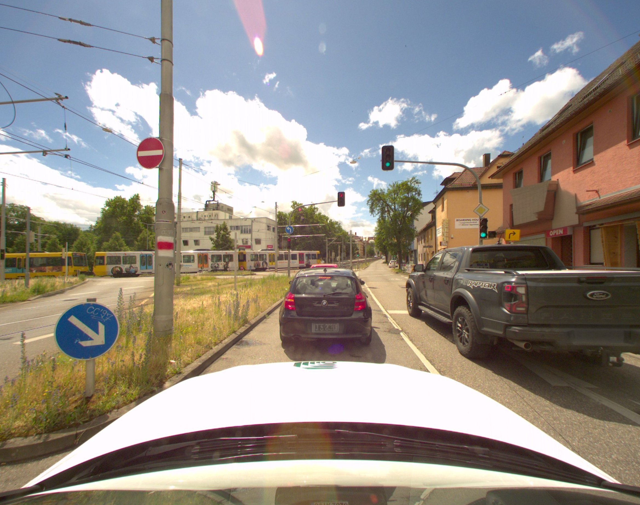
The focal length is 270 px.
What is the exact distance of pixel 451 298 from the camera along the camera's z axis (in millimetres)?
4943

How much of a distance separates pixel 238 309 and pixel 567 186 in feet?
42.2

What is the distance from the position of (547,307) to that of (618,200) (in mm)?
7320

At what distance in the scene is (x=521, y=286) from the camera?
310 cm

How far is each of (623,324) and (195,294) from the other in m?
11.9

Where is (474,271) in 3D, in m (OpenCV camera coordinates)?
(2.40, 0.30, 4.23)

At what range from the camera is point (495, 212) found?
85.7ft

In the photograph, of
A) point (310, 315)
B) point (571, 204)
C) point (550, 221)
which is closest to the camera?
point (310, 315)

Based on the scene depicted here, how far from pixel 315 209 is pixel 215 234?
29.6 metres

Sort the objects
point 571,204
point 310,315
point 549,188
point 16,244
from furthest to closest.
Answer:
point 16,244 → point 549,188 → point 571,204 → point 310,315

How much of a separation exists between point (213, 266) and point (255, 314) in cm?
3540

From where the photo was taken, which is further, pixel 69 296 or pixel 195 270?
pixel 195 270

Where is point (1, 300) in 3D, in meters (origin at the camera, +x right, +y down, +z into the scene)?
(-12.74, 1.91, 10.12)

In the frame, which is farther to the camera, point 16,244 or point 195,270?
point 16,244

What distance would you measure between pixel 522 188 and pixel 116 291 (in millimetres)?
22487

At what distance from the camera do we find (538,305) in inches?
114

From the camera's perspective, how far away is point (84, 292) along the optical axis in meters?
14.4

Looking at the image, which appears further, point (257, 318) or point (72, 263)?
point (72, 263)

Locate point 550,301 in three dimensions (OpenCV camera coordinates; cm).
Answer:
(243, 52, 288)

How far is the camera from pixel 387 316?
739 centimetres

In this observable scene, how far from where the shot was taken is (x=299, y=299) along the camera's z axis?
14.9 ft

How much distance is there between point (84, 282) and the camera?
64.9 feet

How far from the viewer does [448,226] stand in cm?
2666
